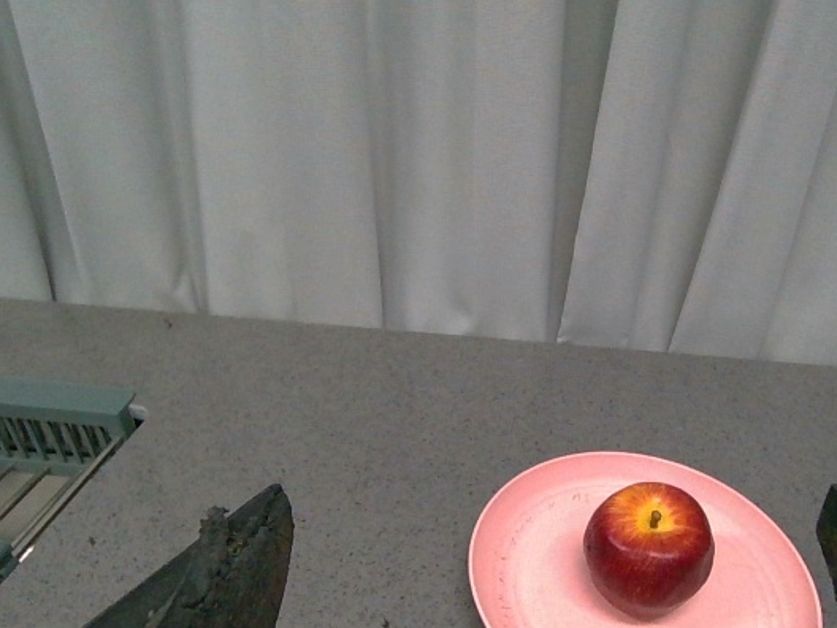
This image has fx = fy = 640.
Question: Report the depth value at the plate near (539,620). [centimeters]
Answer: Looks like 40.5 centimeters.

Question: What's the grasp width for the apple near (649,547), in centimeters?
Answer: Around 8.1 centimeters across.

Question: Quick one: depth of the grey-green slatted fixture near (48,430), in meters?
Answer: Looks like 0.597 meters.

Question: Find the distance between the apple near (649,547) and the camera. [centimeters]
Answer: It's about 37.4 centimeters away.

